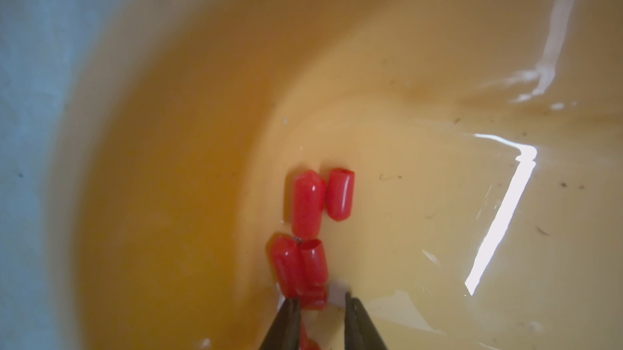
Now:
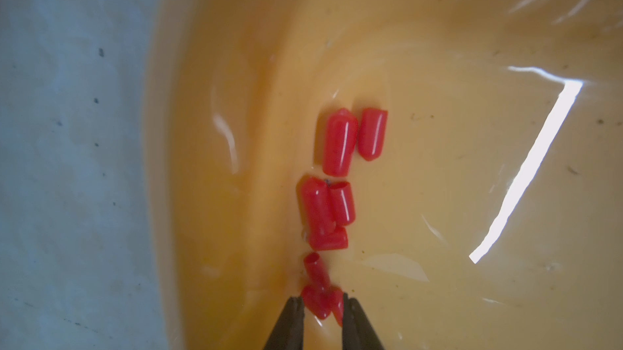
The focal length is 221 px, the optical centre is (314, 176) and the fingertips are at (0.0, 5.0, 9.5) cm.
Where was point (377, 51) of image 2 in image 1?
[341, 116]
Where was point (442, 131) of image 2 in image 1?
[410, 191]
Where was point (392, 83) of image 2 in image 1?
[358, 145]
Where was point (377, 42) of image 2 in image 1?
[340, 107]
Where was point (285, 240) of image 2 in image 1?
[258, 299]
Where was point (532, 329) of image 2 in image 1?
out of view
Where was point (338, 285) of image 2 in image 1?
[316, 342]
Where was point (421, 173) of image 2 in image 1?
[393, 232]
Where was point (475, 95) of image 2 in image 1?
[439, 158]
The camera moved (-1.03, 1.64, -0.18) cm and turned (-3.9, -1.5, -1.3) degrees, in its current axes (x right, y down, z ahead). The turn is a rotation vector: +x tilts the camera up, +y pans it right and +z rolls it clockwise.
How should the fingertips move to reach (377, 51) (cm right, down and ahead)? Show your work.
Same point in image 1: (341, 116)
Lens distortion: small, but non-square pixels can throw off triangulation
Estimated depth ~ 7.8 cm
Right of the camera ~ 2.2 cm
Down from the camera ~ -4.1 cm
Offset = (right, down, depth) - fingertips = (2.2, -4.1, 7.8) - (0.0, 5.0, 9.5) = (2.2, -9.1, -1.7) cm
Would the fingertips close on that exact spot? no
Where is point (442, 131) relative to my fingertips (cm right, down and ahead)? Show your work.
Same point in image 1: (410, 191)
Lens distortion: small
Corrected for the turn = (410, 191) rotated by (3.9, 1.5, 1.3) degrees = (416, 178)
Shift in y = 178 - 131 = 47 px
Pixels from centre = 178 - 176 = 2 px
Depth = (focal length * move down - pixels from centre * move ahead) / shift = (221 * 1.64 - 2 * (-0.18)) / 47 = (362.44 - (-0.36)) / 47 = 362.8 / 47 = 7.7 cm
Right of the camera = (x - centre x) * depth / focal length = (442 - 314) * 7.7 / 221 = 4.5 cm
Down from the camera = (y - centre y) * depth / focal length = (131 - 176) * 7.7 / 221 = -1.6 cm
Offset = (right, down, depth) - fingertips = (4.5, -1.6, 7.7) - (0.0, 5.0, 9.5) = (4.5, -6.6, -1.8) cm
Would the fingertips close on that exact spot? no
